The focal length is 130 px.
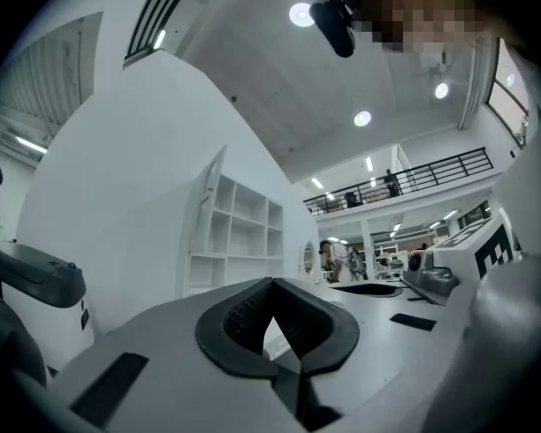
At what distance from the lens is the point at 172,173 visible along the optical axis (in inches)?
37.03

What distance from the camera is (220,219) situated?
112.1cm

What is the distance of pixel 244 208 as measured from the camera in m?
1.45

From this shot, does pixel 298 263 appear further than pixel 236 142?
Yes

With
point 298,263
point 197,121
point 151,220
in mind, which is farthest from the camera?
point 298,263

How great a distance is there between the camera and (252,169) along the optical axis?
5.606 feet

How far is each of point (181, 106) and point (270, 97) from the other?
10.756 ft

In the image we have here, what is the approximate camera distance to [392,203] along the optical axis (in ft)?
9.54

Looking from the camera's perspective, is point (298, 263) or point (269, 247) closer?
point (269, 247)

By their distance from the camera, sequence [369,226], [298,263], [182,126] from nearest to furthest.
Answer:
1. [182,126]
2. [298,263]
3. [369,226]

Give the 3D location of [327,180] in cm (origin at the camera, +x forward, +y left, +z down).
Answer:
(506.9, -231.2, -144.5)

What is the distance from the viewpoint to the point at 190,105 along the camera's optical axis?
1104 mm

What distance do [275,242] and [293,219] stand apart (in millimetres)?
802

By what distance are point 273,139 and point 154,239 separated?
471.4cm

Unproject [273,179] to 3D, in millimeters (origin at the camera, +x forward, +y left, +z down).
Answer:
(2031, -49, -573)

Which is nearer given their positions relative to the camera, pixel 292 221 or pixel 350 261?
pixel 350 261

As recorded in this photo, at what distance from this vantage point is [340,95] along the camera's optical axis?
9.128 feet

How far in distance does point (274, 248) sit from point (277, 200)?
0.79m

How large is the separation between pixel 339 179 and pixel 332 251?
156.11 inches

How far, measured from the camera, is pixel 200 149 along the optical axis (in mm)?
1162

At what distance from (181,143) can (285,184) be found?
170.9 cm

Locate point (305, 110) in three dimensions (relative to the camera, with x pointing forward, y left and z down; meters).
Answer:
(3.440, -1.101, -3.303)

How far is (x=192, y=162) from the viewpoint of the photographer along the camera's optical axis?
42.80 inches
